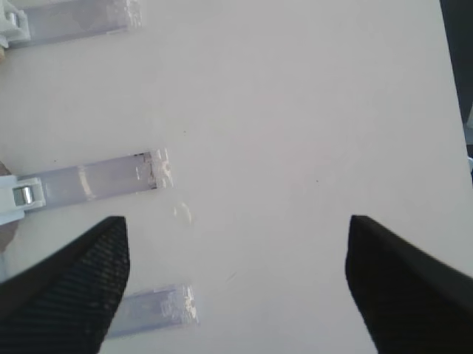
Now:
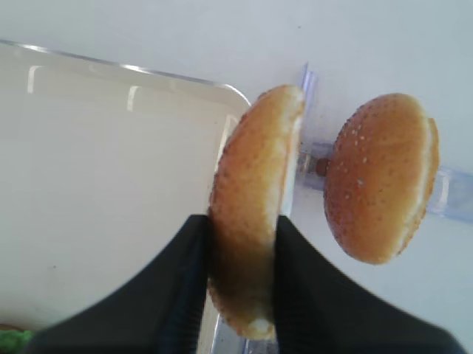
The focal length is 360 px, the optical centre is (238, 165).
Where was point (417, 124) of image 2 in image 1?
out of view
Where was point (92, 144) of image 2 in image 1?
out of view
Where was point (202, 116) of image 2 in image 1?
out of view
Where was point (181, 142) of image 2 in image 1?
out of view
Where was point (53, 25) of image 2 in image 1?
out of view
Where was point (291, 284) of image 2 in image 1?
on the gripper
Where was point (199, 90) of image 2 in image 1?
out of view
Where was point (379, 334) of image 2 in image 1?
on the gripper
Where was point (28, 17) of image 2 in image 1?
out of view
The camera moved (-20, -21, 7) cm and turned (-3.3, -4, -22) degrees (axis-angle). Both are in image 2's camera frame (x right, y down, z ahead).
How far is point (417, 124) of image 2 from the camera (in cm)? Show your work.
In image 1: out of view, so can't triangulate
Depth ≈ 16.5 cm
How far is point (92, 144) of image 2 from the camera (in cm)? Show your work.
In image 1: out of view, so can't triangulate
Depth ≈ 26.1 cm
